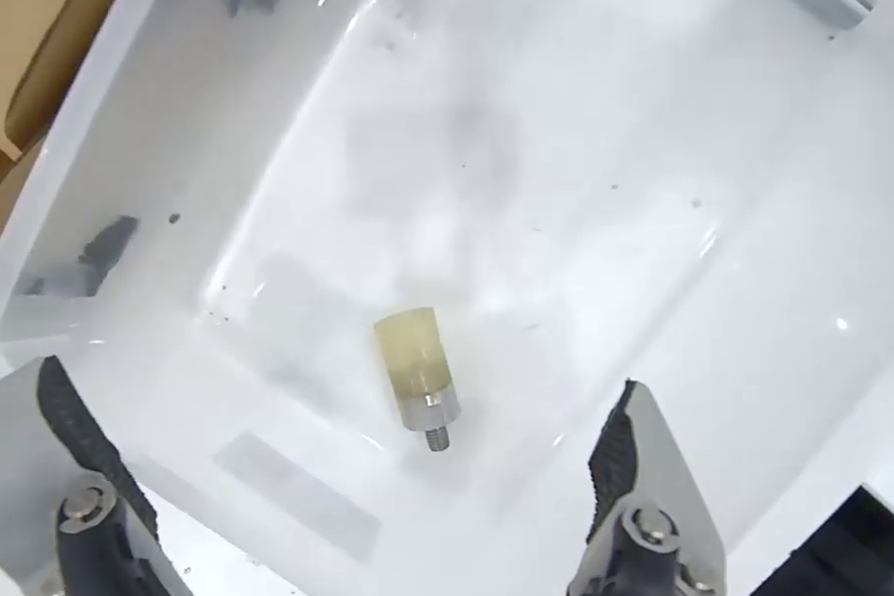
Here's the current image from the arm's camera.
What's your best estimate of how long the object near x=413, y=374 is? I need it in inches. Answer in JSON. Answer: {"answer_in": 2.4}
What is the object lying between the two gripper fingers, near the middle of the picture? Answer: It is a translucent yellowish cylinder with a metal base and a short threaded stud.
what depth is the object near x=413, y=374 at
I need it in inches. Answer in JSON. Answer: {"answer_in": 7.2}
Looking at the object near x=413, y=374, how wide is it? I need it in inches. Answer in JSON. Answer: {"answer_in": 0.9}
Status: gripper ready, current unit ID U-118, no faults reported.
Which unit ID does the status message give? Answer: The status message gives the unit ID as U-118.
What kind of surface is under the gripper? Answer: A shiny white bin or tray
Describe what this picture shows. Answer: A two-fingered gripper is open above a white plastic-looking bin that holds a small yellowish cylinder with a metal base and a threaded end.
